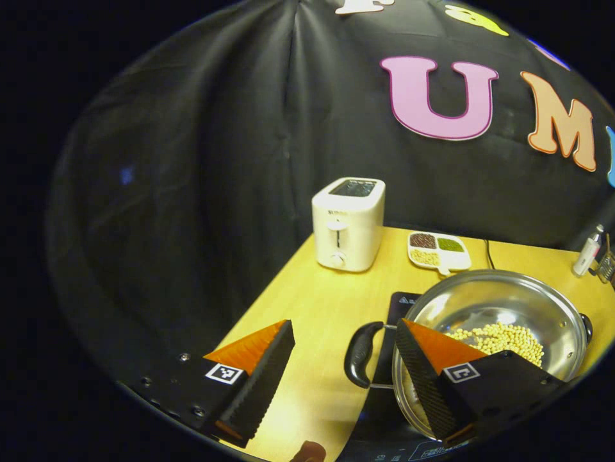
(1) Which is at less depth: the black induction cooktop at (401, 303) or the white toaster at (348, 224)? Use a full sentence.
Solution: From the camera's viewpoint, the closer of the black induction cooktop at (401, 303) and the white toaster at (348, 224) is the black induction cooktop.
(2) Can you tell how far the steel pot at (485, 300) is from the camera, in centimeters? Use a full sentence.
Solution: Along the camera's viewing axis, the steel pot at (485, 300) is 19.3 centimeters out.
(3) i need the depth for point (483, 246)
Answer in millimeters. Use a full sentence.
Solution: The distance between the lens and point (483, 246) is 399 millimeters.
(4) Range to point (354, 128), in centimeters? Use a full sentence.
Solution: From the viewpoint of this photo, point (354, 128) is 46.7 centimeters away.
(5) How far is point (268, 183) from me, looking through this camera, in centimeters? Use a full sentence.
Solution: Looking through the camera, point (268, 183) is about 60.6 centimeters away.
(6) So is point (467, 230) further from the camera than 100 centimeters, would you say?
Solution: no
